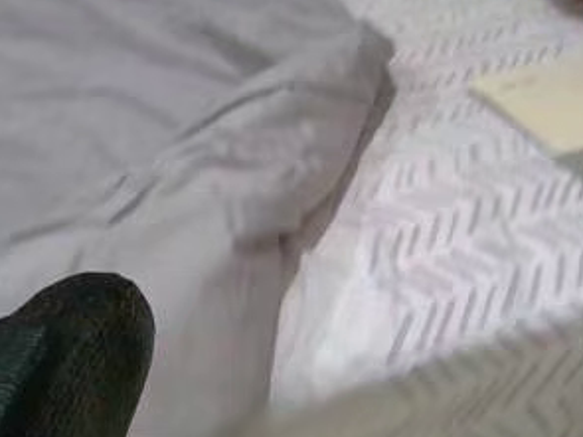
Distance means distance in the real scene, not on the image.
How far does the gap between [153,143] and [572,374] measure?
1.186 ft

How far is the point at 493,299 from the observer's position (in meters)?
0.51

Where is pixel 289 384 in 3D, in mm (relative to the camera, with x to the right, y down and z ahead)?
(-1, 98, 470)

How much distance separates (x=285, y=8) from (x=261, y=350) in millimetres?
491

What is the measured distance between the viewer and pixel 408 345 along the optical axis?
19.09 inches

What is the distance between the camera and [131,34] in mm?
844

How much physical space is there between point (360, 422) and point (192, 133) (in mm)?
234

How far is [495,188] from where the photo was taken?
23.08 inches

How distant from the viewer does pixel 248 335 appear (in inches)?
17.82

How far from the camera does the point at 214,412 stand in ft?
1.40

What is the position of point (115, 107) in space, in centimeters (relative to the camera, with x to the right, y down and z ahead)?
(-15.4, -9.6, 71.4)

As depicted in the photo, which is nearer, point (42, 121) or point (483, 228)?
point (483, 228)

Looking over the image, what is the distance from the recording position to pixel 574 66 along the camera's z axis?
728 mm

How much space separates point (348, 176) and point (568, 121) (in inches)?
7.61

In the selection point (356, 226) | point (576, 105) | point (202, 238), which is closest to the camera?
point (202, 238)

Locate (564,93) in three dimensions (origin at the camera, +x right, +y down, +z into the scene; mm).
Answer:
(237, -108, 689)

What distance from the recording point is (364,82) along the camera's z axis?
2.119ft

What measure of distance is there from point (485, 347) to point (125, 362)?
425 millimetres

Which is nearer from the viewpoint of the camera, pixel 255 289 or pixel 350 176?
pixel 255 289

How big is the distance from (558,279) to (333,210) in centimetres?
16.3

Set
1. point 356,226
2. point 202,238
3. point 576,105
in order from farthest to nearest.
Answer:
point 576,105, point 356,226, point 202,238

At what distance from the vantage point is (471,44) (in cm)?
79.9

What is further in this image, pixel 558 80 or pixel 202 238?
pixel 558 80
